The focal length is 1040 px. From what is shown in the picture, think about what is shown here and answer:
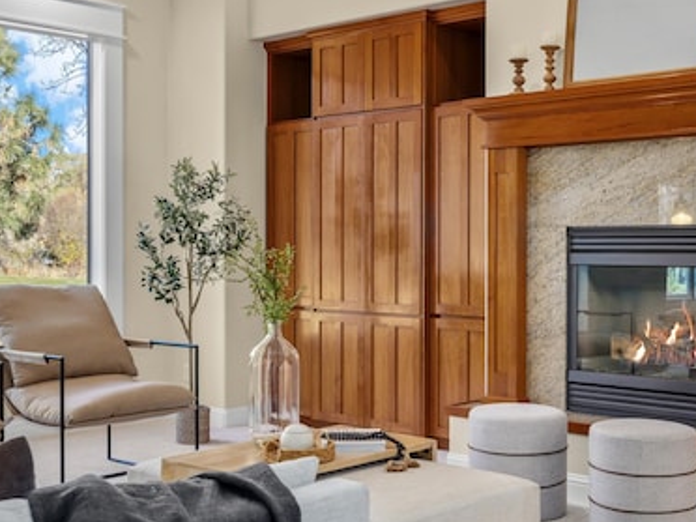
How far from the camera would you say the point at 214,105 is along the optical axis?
21.7ft

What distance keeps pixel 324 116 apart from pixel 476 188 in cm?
126

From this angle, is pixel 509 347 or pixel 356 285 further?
pixel 356 285

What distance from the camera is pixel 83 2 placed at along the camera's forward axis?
647 cm

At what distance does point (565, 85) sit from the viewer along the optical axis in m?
4.80

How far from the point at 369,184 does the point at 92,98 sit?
6.30 ft

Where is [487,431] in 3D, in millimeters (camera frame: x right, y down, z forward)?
(583, 711, 4312)

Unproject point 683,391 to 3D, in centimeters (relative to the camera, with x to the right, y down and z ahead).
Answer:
(147, 58, 447)

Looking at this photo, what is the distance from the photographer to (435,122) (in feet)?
18.7

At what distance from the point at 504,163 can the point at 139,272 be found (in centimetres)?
280

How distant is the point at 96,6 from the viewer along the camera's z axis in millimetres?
6529

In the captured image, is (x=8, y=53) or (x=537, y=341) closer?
(x=537, y=341)

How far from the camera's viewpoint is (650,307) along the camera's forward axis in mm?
4661

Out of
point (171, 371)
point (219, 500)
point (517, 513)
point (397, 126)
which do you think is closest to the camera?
point (219, 500)

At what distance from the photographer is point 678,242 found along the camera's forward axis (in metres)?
4.46

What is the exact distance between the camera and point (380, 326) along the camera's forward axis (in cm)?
597

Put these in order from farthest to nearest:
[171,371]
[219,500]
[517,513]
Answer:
[171,371] > [517,513] > [219,500]

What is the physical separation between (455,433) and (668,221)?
57.9 inches

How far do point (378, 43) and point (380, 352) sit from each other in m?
1.78

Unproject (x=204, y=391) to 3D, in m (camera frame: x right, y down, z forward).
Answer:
(-0.91, 0.84, 6.74)

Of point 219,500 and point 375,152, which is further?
point 375,152

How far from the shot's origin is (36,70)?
639 centimetres

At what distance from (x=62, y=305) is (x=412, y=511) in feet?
9.57
